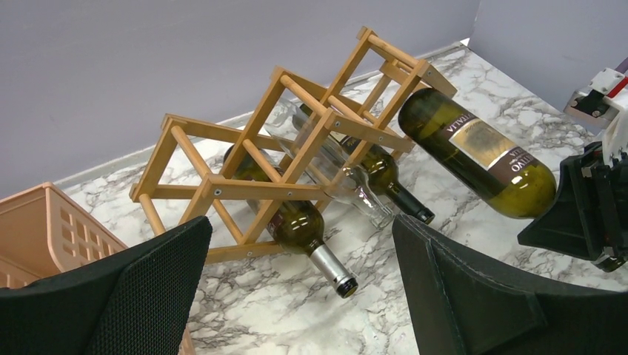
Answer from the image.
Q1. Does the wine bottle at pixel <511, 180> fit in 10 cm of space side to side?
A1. Yes

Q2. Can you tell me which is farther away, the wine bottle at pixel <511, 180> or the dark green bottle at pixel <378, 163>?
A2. The dark green bottle

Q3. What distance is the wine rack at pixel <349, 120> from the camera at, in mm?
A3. 373 mm

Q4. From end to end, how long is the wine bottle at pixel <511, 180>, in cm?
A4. 21.1 cm

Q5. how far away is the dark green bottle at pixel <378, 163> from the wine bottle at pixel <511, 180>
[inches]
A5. 7.2 in

